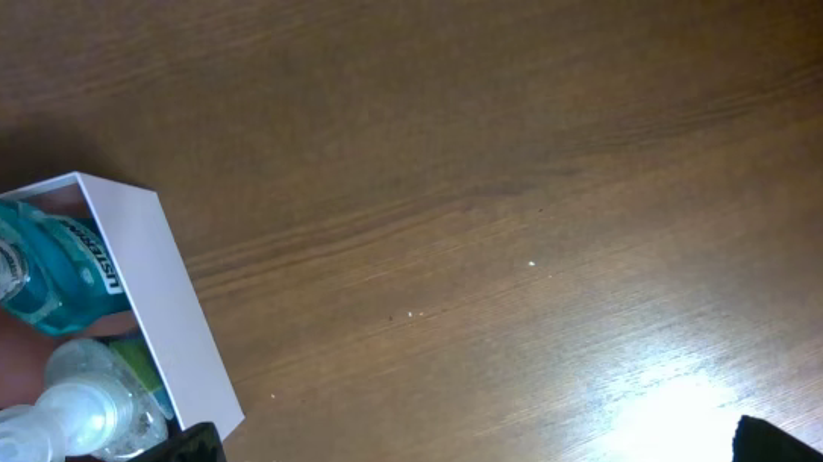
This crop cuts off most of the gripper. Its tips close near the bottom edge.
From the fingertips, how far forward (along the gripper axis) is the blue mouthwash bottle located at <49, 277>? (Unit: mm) 149 millimetres
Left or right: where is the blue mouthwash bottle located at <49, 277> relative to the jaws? Left
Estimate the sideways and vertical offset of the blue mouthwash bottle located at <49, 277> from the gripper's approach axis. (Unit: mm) Left 209 millimetres and down 34 millimetres
